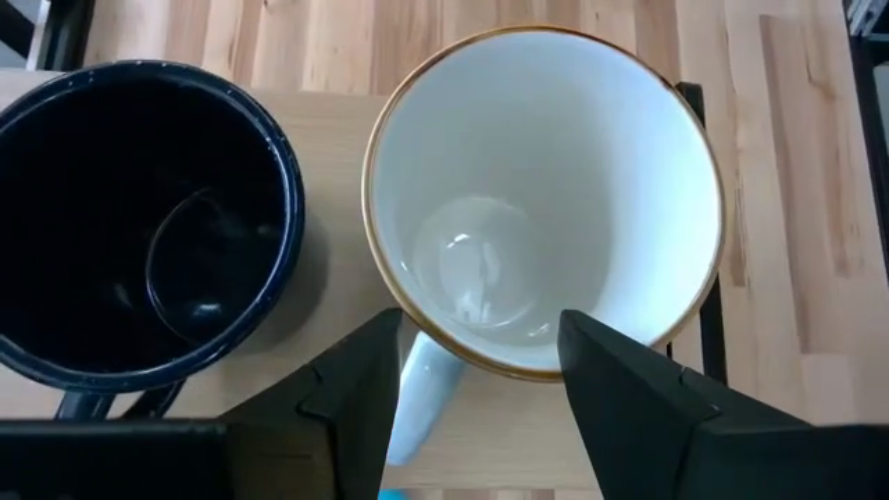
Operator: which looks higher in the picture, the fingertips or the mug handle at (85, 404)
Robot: the fingertips
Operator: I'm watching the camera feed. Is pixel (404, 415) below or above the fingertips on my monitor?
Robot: below
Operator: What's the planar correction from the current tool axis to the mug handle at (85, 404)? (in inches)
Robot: left 5.0 in, down 1.6 in
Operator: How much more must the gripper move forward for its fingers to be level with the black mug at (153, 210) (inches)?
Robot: approximately 4.0 in
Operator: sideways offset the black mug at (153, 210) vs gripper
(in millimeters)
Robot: left 145 mm
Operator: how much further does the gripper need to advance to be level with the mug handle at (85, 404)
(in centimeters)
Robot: approximately 2.2 cm
